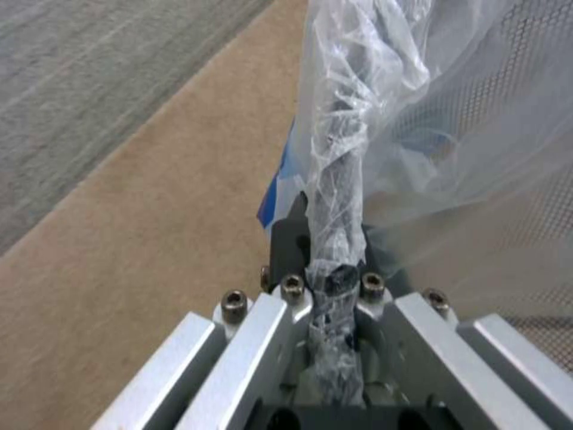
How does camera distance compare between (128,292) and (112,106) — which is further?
(112,106)

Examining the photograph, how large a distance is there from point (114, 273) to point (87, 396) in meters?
0.12

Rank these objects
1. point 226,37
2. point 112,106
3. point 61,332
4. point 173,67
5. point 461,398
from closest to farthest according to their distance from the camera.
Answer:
1. point 461,398
2. point 61,332
3. point 112,106
4. point 173,67
5. point 226,37

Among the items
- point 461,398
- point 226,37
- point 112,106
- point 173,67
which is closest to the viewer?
point 461,398

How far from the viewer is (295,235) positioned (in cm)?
12.7

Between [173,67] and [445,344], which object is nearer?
[445,344]

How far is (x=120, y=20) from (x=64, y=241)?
333 mm

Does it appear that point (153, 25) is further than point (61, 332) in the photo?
Yes

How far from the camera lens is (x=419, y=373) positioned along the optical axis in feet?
0.26

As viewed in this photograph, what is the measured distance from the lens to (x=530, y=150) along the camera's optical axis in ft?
0.57

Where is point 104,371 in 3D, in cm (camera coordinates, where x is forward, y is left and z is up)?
(35.5, 22.7, -14.4)

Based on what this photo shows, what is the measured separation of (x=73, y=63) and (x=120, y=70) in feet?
0.23

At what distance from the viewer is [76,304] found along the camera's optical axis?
1.220 feet

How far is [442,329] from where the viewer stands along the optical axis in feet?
0.26

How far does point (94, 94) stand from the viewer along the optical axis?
46.7 centimetres

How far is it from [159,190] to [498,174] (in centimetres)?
42.6

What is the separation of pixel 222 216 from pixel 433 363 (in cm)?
41.4

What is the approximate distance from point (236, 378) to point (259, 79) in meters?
0.56

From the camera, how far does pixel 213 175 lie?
0.48m

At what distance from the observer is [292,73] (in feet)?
1.99

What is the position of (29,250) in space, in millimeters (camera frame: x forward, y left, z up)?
(373, 337, -33)

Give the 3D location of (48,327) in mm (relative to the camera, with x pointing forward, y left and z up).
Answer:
(357, 299, -104)

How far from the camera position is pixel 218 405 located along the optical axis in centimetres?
6.3
